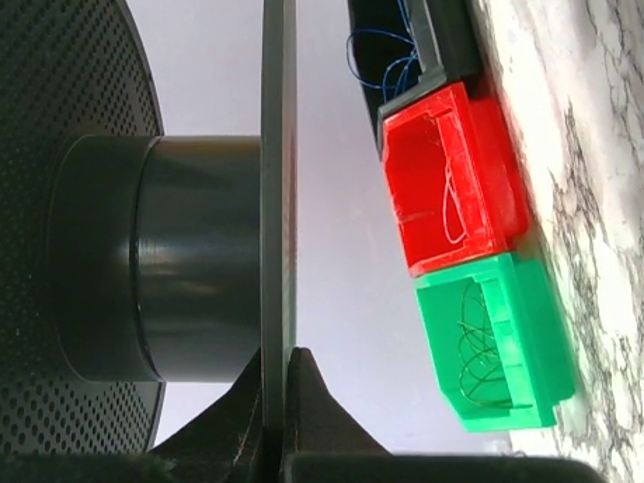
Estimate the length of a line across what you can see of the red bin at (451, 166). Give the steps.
Actual size ≈ 12.0 cm
Opposite edges: (432, 93), (474, 258)
Size in the image = √((474 − 432)² + (258 − 93)²) = 170 px
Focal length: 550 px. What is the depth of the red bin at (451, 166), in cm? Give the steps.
Depth = focal length × actual size / size in the image = 550 × 12.0 / 170 = 38.8 cm
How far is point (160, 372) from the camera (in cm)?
16.5
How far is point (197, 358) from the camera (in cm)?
15.8
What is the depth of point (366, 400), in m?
0.738
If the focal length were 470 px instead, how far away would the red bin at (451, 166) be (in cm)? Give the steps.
Depth = focal length × actual size / size in the image = 470 × 12.0 / 170 = 33.2 cm
